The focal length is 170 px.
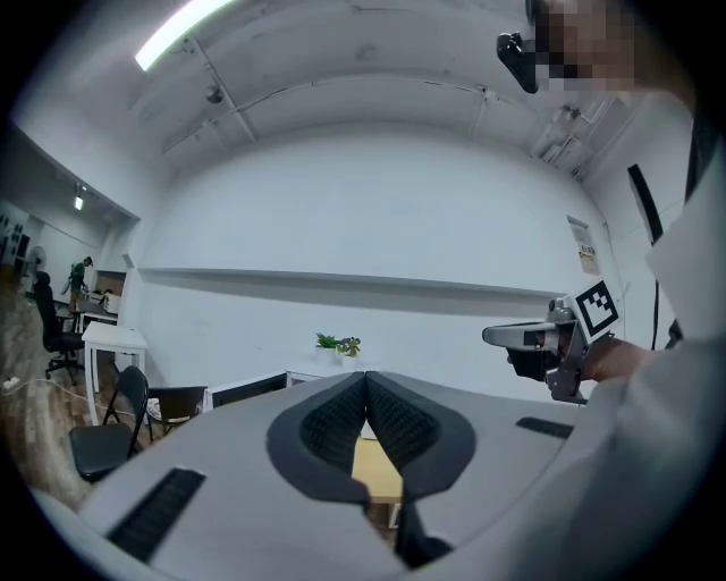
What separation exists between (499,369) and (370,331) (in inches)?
35.71

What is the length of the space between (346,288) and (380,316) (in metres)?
0.270

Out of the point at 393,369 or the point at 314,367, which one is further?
the point at 393,369

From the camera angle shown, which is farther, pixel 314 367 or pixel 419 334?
pixel 419 334

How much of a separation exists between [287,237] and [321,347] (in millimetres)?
702

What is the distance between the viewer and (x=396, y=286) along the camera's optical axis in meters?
1.048

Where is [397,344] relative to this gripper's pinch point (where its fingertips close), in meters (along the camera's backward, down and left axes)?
(-0.867, 0.270, -0.188)

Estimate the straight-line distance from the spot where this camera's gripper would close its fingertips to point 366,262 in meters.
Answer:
0.842

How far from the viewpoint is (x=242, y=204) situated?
1.115 meters

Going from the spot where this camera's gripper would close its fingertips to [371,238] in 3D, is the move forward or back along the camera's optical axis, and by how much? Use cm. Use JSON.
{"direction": "forward", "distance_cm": 84.8}

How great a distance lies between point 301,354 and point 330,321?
0.280 meters

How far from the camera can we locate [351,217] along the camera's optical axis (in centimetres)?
100.1

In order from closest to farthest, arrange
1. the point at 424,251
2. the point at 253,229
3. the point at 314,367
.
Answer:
the point at 314,367
the point at 424,251
the point at 253,229

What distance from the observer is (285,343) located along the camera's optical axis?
3.303 ft

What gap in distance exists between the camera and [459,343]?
956 mm

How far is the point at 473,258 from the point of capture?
35.22 inches

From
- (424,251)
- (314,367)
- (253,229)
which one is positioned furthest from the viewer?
(253,229)

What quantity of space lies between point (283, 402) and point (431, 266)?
3.094 ft

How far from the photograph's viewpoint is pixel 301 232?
39.50 inches

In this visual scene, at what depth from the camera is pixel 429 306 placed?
101.3cm

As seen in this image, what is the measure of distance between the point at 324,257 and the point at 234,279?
31.39 inches

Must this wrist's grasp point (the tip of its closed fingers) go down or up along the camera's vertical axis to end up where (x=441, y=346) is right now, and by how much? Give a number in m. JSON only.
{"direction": "down", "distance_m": 0.291}

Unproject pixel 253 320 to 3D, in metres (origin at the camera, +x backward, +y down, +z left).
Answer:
(-1.048, 0.211, 0.763)

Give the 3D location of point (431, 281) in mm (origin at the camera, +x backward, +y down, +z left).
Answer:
(-913, -45, -373)

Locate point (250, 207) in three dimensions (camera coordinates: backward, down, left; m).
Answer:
(-1.099, -0.640, 0.881)

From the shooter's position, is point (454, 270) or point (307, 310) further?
point (307, 310)

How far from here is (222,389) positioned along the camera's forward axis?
361mm
